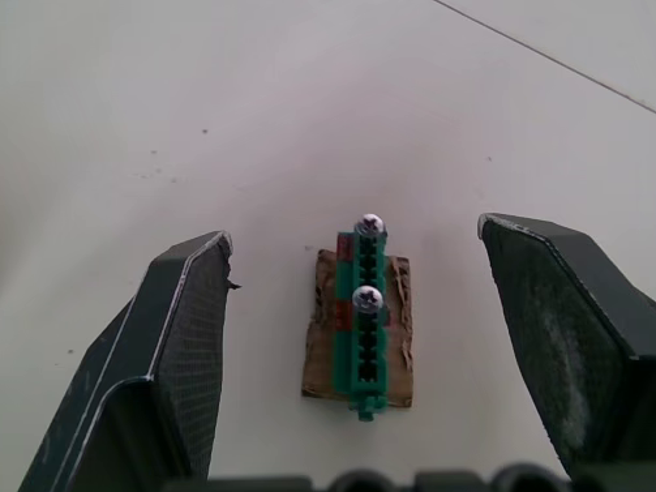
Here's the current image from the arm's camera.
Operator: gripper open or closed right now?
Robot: open
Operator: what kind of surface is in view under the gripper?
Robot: plain, pale, off-white surface
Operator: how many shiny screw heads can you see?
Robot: There are two shiny screw heads.
Operator: please estimate depth for the small green screw holder at (363, 321)
Robot: 10.6 cm
